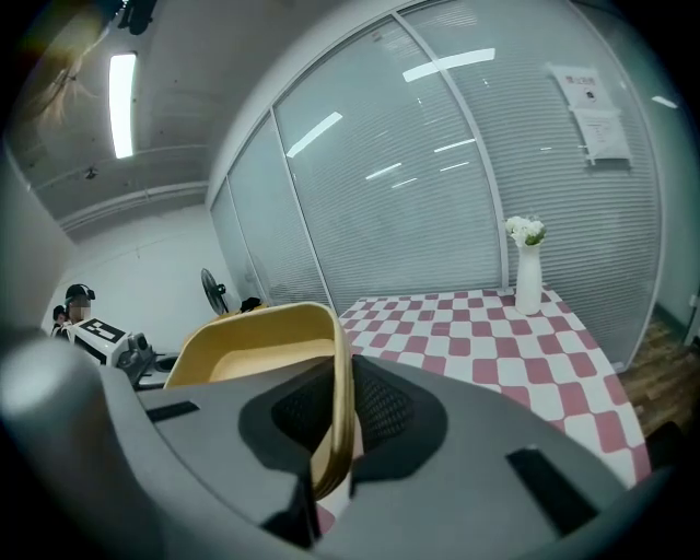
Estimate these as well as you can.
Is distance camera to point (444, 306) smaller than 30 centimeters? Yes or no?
no
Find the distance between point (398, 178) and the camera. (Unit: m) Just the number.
0.708
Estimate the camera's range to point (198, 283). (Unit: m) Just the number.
2.070
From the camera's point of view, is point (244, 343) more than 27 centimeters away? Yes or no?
no
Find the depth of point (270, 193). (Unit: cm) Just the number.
121.1
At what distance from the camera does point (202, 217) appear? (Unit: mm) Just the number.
2156
